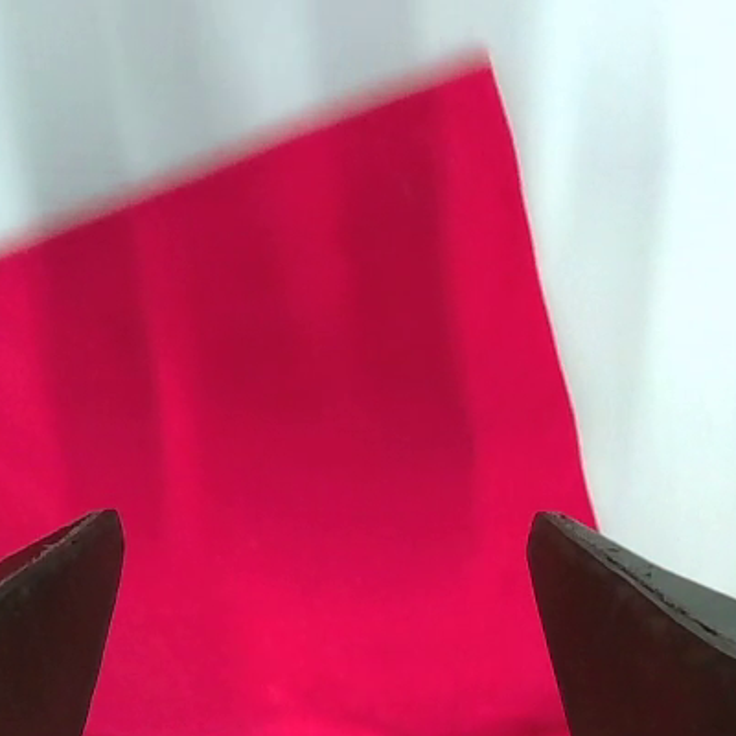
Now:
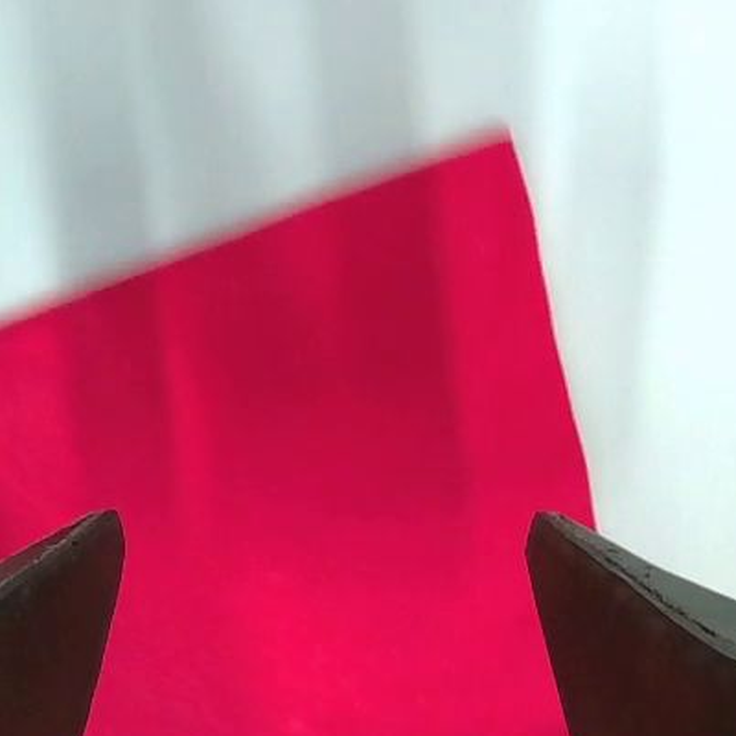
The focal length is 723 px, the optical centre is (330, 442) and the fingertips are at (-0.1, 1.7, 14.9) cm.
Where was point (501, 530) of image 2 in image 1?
[497, 510]
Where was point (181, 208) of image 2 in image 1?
[159, 137]
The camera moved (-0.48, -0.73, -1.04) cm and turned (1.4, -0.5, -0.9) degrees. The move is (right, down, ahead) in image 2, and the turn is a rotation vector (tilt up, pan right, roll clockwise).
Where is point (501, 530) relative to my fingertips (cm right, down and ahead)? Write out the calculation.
In image 1: (497, 510)
Lens distortion: small
Corrected for the turn = (497, 510) rotated by (-1.4, 0.5, 0.9) degrees = (503, 531)
Disparity in x = 503 - 501 = 2 px, too small to triangulate
Depth ≈ 19.8 cm
Right of the camera = (x - centre x) × depth / focal length = (501 - 330) × 19.8 / 723 = 4.7 cm
Down from the camera = (y - centre y) × depth / focal length = (530 - 442) × 19.8 / 723 = 2.4 cm
From the fingertips = (right, down, depth) - fingertips = (4.7, 2.4, 19.8) - (-0.1, 1.7, 14.9) = (4.8, 0.7, 4.9) cm
Would the fingertips close on that exact spot? no
